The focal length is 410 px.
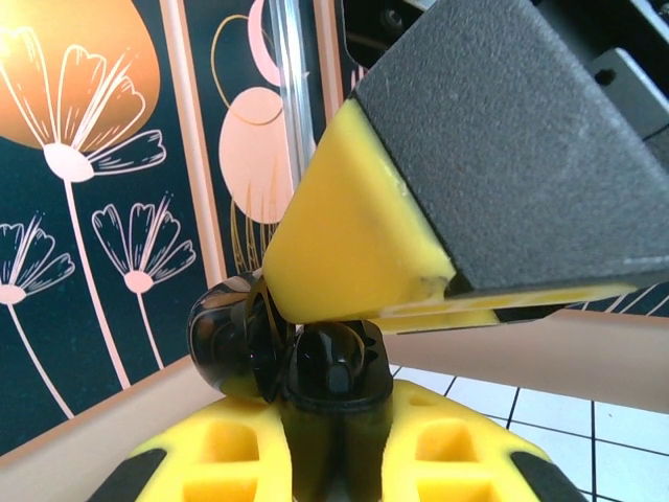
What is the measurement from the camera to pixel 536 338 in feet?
2.283

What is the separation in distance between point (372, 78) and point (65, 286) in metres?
0.533

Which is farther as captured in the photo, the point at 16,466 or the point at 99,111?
the point at 99,111

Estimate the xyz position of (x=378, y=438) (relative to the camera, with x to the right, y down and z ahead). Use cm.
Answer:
(0.8, 3.3, 7.2)

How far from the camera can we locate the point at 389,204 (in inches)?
2.36

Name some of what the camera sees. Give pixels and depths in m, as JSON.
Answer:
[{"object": "black charging case", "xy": [337, 388], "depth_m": 0.074}]

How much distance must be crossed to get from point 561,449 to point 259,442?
1.896ft

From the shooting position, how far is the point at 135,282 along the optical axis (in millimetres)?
559

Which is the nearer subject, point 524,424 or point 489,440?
point 489,440

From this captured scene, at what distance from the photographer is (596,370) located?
657mm

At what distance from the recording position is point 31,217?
453 mm

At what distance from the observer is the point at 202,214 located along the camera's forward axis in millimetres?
654

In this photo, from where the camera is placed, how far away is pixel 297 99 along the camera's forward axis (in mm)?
807

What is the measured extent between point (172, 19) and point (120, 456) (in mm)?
615

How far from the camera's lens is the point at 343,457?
0.072m

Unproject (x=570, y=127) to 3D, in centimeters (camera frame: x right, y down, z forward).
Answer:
(3.3, -1.8, 5.7)

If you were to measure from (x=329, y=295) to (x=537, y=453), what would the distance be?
1.63 inches

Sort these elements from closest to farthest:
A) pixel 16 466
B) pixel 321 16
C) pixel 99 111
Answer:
pixel 16 466 → pixel 99 111 → pixel 321 16
